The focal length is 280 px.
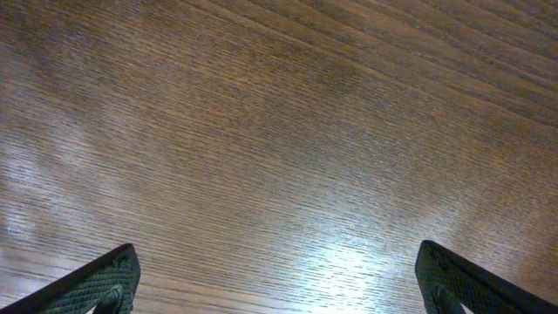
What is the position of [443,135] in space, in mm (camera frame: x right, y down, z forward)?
(79, -11, 137)

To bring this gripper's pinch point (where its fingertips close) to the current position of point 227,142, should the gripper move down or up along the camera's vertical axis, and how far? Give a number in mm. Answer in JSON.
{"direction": "up", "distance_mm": 41}

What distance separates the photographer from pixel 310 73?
0.409ft

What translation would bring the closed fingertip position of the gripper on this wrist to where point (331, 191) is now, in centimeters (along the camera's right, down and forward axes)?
(2.7, -1.6, 5.0)

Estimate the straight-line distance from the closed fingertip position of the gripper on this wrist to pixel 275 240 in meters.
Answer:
0.060

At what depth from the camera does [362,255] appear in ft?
0.523

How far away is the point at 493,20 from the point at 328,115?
80 millimetres

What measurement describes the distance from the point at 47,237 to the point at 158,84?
0.105 metres

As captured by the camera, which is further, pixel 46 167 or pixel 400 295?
pixel 400 295

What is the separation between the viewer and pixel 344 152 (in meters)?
0.138

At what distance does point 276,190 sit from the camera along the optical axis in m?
0.144

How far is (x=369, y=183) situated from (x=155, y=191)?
0.354 ft

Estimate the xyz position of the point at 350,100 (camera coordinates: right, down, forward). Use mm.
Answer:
(32, -26, 129)

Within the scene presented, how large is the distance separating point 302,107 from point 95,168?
10.4cm

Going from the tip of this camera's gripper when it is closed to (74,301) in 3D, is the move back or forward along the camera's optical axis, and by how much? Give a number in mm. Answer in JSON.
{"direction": "back", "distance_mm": 29}

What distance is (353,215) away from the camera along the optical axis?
0.494 ft

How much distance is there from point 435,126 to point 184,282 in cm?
15.8

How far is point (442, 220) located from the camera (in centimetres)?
15.4

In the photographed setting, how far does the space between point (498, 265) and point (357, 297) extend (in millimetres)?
85

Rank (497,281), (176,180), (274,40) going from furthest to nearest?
(176,180), (274,40), (497,281)

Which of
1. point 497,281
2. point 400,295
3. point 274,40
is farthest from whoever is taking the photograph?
point 400,295

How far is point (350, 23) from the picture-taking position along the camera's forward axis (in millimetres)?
118

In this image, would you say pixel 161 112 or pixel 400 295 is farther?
pixel 400 295

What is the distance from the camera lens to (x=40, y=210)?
14.3 cm

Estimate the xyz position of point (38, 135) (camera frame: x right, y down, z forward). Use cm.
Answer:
(-11.2, -1.0, 13.0)

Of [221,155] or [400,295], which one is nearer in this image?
[221,155]

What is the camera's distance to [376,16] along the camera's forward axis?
118 millimetres
